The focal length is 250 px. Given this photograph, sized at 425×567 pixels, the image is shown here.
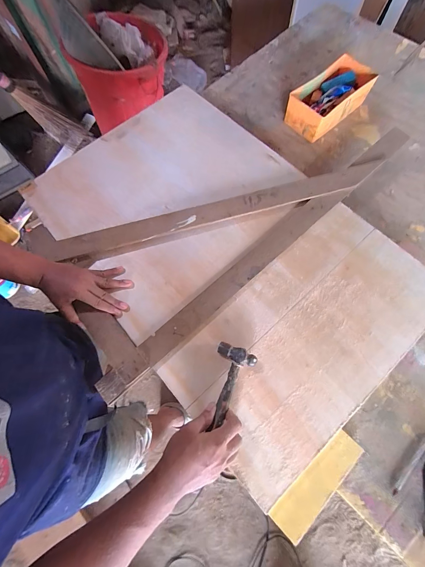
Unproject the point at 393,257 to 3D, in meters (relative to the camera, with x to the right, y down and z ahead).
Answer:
(0.405, -0.058, 0.560)

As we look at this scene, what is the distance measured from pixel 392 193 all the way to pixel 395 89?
400 millimetres

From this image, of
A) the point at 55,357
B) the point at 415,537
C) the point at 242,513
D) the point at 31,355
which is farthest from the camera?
the point at 242,513

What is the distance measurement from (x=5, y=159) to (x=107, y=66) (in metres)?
0.857

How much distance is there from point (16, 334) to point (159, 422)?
2.658 feet

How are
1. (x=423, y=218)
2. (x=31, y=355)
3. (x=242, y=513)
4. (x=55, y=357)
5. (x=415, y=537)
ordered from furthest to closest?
(x=242, y=513)
(x=423, y=218)
(x=415, y=537)
(x=55, y=357)
(x=31, y=355)

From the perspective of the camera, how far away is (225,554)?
1.115 meters

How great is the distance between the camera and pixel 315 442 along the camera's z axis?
45.5cm

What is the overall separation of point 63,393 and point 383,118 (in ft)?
3.497

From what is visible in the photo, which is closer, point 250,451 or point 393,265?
point 250,451

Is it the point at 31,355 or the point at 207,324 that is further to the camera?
the point at 207,324

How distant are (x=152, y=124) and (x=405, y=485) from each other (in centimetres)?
103.1

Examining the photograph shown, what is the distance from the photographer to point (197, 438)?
38.7 centimetres

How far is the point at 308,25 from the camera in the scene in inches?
35.57

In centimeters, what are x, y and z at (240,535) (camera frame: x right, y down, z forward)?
(12.8, 114.5, 113.9)

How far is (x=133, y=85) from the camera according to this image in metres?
1.214

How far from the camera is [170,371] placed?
502 mm

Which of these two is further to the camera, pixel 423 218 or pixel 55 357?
pixel 423 218

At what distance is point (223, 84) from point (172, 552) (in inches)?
73.73

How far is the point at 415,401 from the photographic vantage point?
507 millimetres

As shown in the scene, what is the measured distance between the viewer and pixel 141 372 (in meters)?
0.493

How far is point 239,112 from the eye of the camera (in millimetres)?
772

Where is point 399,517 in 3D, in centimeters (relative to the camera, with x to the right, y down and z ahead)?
(33.4, 41.7, 44.7)
